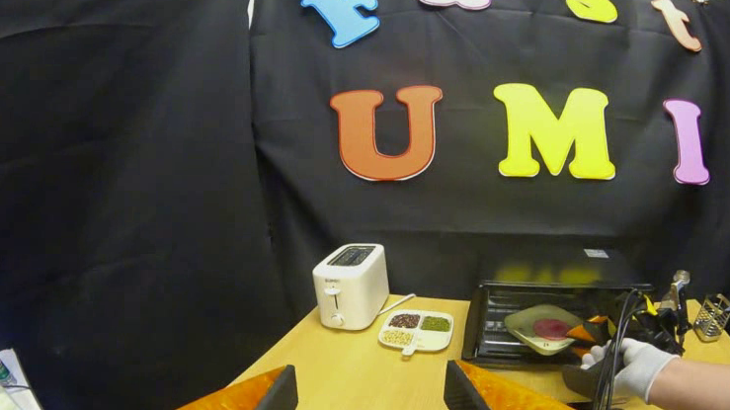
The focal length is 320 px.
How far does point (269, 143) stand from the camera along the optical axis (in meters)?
0.848

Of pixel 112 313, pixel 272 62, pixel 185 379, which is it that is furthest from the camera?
pixel 272 62

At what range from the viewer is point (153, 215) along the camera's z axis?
0.583 meters

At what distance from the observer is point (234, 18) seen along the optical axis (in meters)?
0.714

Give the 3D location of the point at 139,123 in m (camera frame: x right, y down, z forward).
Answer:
(-0.486, -0.216, 0.538)

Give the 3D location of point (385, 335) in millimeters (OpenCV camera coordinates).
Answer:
(40, 290, 571)

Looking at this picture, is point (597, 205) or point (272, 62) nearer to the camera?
point (597, 205)

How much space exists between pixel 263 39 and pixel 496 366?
1.100 metres

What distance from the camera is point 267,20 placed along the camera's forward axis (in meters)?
0.803

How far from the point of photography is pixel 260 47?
31.68 inches

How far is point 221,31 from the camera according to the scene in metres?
0.685

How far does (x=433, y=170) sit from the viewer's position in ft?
2.611

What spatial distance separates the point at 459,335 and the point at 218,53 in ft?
3.178

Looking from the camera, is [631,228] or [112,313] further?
[631,228]

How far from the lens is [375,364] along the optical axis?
0.492 metres

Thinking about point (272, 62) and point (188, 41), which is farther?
point (272, 62)

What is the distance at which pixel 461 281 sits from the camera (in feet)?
2.580

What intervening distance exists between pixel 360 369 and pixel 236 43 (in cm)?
95.7

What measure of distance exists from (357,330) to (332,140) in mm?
561

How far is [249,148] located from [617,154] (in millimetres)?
990

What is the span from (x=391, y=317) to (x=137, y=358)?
0.616 meters

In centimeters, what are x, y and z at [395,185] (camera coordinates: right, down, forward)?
(8.0, -6.0, 82.7)

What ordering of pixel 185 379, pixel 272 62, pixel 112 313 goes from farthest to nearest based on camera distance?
pixel 272 62 > pixel 185 379 > pixel 112 313
